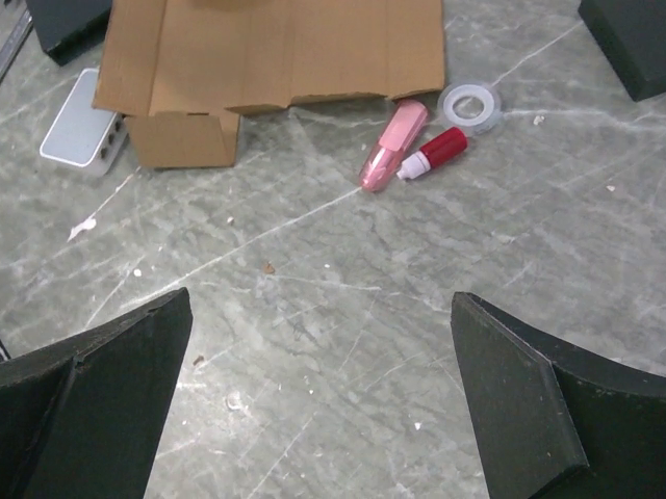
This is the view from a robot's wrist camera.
From the camera's view, does the pink tube add to the count of things on the gripper's left side?
Options: yes | no
=> no
Which side of the gripper, left or right, faces away from the pink tube in the camera image?
Options: right | left
=> left
